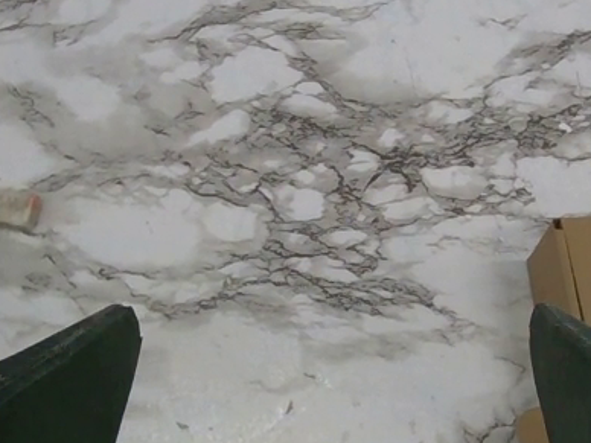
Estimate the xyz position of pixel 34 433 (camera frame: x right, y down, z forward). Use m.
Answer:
(-0.040, 0.033, 0.105)

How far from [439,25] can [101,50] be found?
8.74 inches

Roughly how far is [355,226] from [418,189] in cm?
4.5

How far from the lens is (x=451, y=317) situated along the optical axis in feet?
1.177

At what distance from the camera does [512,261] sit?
1.214 feet

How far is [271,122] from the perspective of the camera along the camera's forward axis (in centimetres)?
41.4

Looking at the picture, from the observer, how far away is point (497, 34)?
434 mm

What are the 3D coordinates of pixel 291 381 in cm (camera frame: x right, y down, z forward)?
(-0.1, 8.5, 35.0)

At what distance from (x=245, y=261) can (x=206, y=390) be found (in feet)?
0.244

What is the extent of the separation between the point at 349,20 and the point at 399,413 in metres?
0.257

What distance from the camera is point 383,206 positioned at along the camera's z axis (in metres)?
0.388

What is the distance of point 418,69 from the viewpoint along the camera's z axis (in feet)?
1.395

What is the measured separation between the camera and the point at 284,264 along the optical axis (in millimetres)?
377

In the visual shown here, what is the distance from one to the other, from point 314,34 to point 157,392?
0.245m

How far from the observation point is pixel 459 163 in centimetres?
39.7

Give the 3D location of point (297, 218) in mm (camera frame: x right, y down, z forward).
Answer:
(2, -2, 387)

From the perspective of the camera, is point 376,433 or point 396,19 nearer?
point 376,433

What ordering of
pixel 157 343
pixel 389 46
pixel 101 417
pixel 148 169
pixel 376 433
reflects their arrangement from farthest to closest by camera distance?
pixel 389 46 > pixel 148 169 > pixel 157 343 > pixel 376 433 > pixel 101 417

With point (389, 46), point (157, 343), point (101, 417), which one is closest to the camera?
point (101, 417)

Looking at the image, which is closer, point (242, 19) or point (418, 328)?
point (418, 328)

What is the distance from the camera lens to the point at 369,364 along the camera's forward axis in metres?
0.351

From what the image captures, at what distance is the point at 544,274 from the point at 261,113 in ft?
0.644

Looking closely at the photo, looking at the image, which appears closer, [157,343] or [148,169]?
[157,343]
